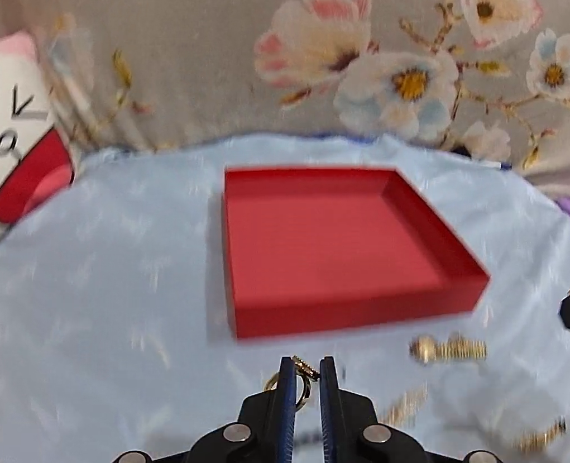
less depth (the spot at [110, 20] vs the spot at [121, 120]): spot at [110, 20]
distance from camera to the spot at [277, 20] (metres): 0.453
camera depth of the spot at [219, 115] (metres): 0.566
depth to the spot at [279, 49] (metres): 0.489
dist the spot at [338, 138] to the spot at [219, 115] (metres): 0.213
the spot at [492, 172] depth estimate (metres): 0.551
